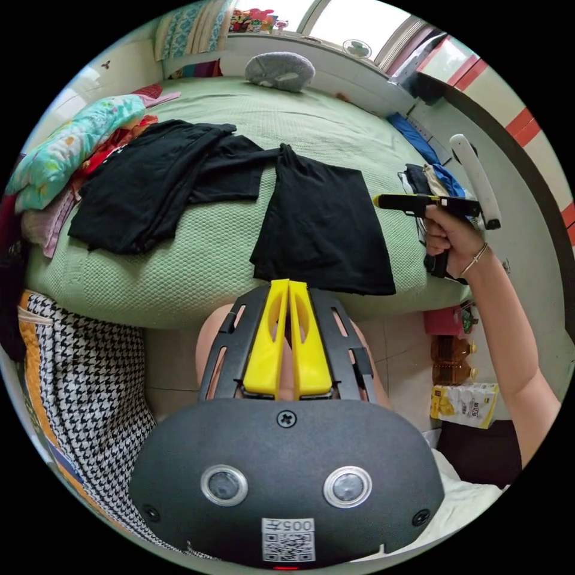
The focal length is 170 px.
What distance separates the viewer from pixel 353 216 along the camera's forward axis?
0.354 metres

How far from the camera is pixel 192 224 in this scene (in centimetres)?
27.0

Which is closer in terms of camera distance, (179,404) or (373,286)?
(373,286)

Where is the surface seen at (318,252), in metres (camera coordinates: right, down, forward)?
(0.056, -0.071, 0.308)

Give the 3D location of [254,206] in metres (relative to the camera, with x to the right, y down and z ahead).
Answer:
(-0.069, -0.169, 0.310)

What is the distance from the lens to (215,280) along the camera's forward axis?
271mm

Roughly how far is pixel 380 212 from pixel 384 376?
3.166 feet

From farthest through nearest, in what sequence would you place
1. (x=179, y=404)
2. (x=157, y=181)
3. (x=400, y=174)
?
1. (x=179, y=404)
2. (x=400, y=174)
3. (x=157, y=181)

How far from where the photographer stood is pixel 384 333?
0.938 metres

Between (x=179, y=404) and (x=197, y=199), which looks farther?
(x=179, y=404)

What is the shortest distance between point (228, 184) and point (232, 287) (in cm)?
21.9

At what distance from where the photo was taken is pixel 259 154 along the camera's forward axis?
314 mm

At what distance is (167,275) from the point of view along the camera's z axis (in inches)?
9.58

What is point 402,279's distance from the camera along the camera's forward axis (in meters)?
0.374

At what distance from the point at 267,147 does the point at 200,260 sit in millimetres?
355

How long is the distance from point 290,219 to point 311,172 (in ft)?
0.543

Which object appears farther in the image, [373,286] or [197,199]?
[373,286]

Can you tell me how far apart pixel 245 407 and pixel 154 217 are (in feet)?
1.097

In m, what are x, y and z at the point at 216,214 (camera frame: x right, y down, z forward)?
(-0.139, -0.146, 0.285)

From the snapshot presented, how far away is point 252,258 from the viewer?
285 millimetres

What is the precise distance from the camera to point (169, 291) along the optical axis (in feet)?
0.813

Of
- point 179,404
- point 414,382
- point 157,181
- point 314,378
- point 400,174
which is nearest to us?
point 314,378

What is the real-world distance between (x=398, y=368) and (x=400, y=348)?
132mm
